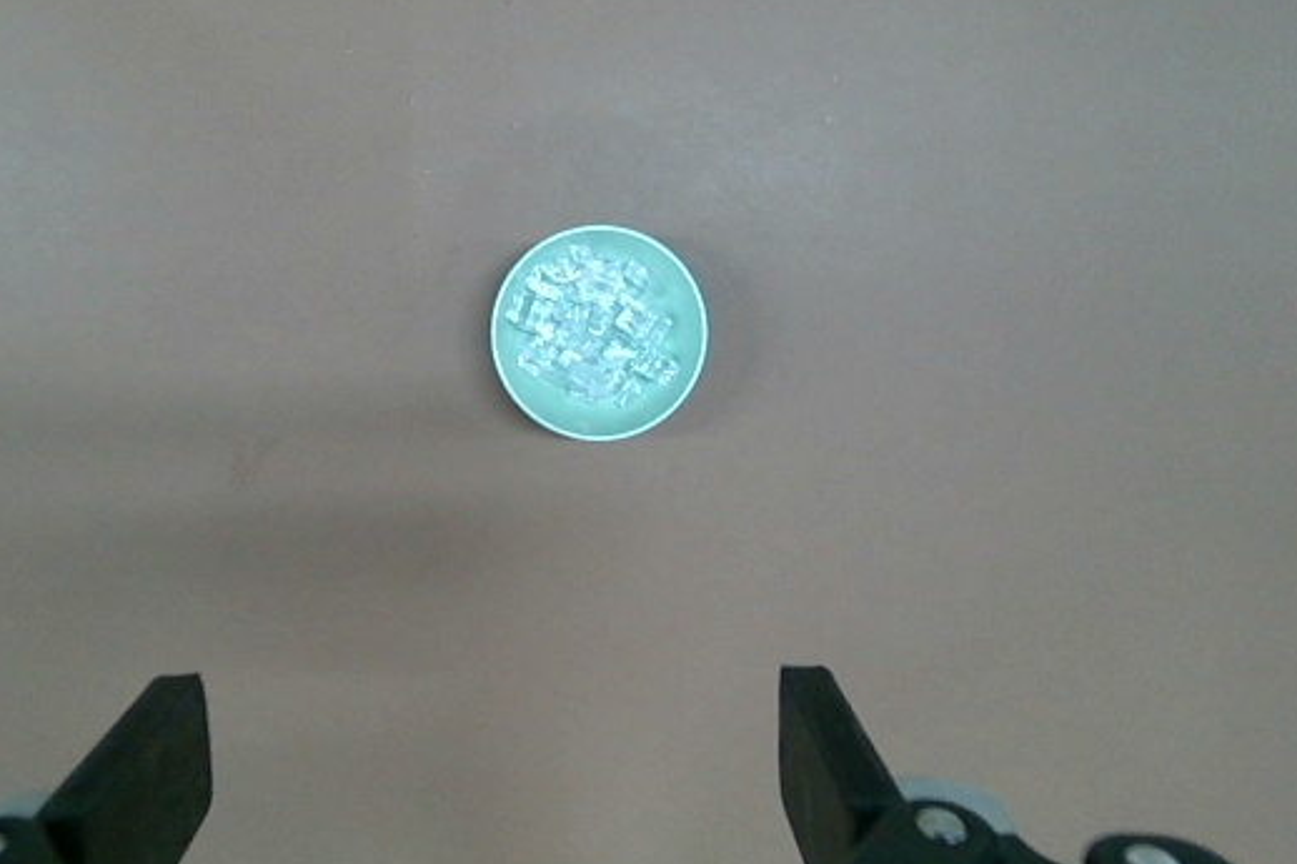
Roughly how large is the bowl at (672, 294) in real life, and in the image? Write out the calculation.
Physical size ≈ 13.8 cm
Opposite edges: (492, 333), (707, 333)
Size in the image = 707 − 492 = 215 px
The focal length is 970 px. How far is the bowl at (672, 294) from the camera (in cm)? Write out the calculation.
Depth = focal length × physical size ÷ size in the image = 970 × 13.8 ÷ 215 = 62.3 cm
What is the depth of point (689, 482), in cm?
66.5
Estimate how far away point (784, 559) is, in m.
0.669
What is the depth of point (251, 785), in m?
0.687
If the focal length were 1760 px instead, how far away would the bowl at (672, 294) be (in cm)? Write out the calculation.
Depth = focal length × physical size ÷ size in the image = 1760 × 13.8 ÷ 215 = 113.0 cm
